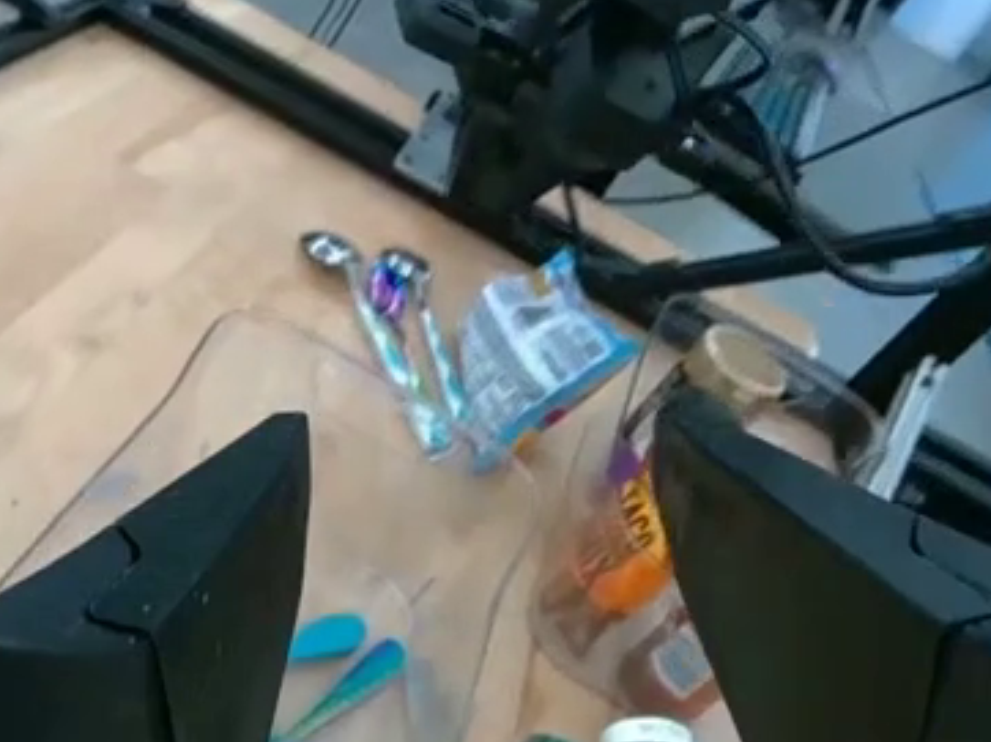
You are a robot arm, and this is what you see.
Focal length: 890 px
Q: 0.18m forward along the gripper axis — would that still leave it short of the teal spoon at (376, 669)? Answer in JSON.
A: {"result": true}
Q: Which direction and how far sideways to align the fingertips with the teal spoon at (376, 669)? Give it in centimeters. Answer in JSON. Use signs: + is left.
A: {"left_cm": 1.9}
